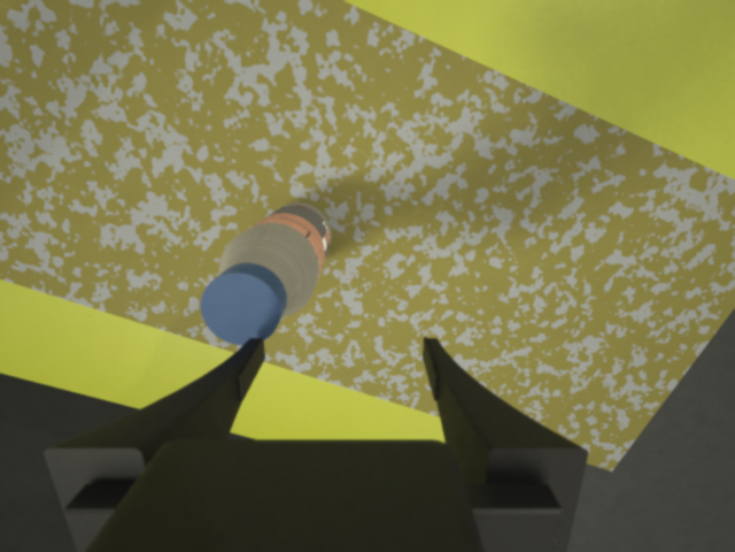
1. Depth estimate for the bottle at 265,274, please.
It's roughly 14.0 centimetres from the lens.
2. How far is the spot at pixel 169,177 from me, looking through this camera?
Around 25.5 centimetres.
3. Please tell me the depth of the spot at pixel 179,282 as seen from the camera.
28.0 centimetres, roughly.
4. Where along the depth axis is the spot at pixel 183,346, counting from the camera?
Estimated at 29.8 centimetres.
